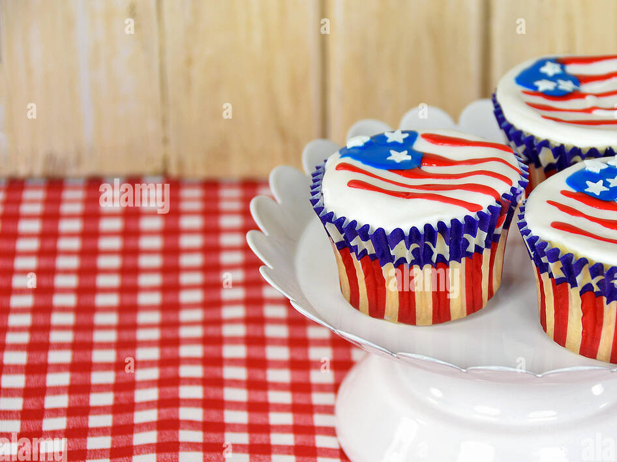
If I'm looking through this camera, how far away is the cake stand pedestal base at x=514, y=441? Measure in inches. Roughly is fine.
19 in
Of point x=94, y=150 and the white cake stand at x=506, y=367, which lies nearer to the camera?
The white cake stand at x=506, y=367
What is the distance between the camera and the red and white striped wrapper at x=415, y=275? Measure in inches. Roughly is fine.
19 in
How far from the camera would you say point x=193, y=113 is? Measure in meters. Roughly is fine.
0.66 m
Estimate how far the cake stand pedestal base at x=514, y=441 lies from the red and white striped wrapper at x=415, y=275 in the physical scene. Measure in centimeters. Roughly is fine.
6 cm
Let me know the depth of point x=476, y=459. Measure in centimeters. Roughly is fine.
49 cm
